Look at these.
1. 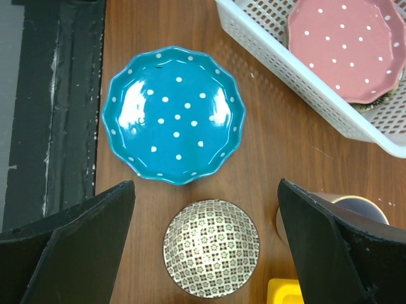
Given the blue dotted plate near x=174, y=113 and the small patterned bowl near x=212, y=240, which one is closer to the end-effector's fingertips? the small patterned bowl
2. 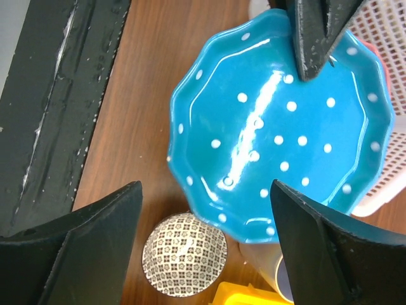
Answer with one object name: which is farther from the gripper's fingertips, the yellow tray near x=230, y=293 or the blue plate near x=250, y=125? the yellow tray
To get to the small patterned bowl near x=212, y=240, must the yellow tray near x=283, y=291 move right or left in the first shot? left
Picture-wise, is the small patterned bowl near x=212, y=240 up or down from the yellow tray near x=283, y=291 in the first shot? up
